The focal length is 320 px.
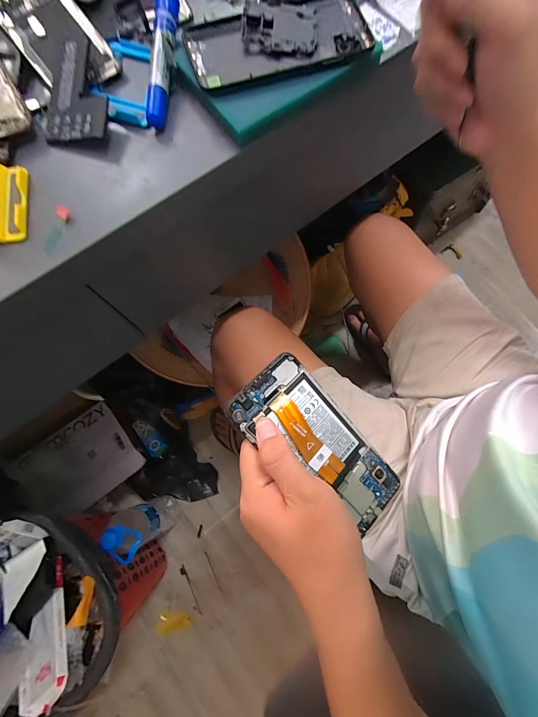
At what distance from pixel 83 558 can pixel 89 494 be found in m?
0.32

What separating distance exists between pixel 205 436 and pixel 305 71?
84.3cm

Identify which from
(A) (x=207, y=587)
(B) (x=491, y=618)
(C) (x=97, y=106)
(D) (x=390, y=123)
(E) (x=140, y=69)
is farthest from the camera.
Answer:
(A) (x=207, y=587)

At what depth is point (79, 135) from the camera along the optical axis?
1.018 feet

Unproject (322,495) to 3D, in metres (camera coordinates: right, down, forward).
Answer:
(0.038, 0.097, 0.208)

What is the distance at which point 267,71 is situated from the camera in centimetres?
31.0

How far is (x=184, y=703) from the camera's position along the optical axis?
73.4 centimetres

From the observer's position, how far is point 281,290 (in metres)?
0.72

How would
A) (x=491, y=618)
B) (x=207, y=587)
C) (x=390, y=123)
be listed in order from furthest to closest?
(x=207, y=587)
(x=390, y=123)
(x=491, y=618)

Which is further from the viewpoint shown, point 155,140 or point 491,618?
point 155,140

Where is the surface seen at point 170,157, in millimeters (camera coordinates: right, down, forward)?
(-85, -176, 314)

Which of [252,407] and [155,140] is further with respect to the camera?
[155,140]

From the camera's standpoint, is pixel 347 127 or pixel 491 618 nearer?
pixel 491 618

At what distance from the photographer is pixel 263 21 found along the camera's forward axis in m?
0.32

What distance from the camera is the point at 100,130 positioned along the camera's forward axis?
1.001 ft

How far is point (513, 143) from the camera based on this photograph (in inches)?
10.64

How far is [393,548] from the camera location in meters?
0.35

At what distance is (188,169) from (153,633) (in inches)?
39.92

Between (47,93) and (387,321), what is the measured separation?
0.53 metres

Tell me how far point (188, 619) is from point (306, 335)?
33.25 inches

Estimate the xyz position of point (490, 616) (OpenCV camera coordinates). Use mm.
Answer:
(143, 168, 178)

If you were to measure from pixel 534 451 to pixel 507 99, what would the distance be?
27.9 centimetres

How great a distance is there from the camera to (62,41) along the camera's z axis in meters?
0.34
